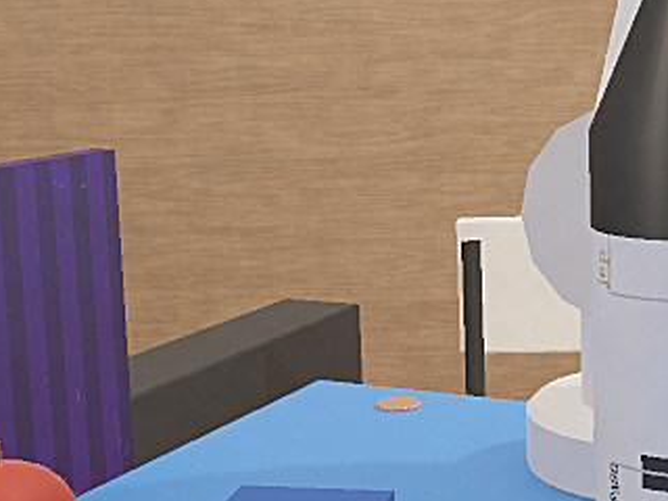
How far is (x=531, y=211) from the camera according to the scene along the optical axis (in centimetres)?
64.9

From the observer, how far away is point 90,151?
0.957 metres

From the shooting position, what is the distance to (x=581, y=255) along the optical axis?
641 millimetres

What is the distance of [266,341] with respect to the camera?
2.288m

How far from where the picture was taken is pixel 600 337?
0.514 meters
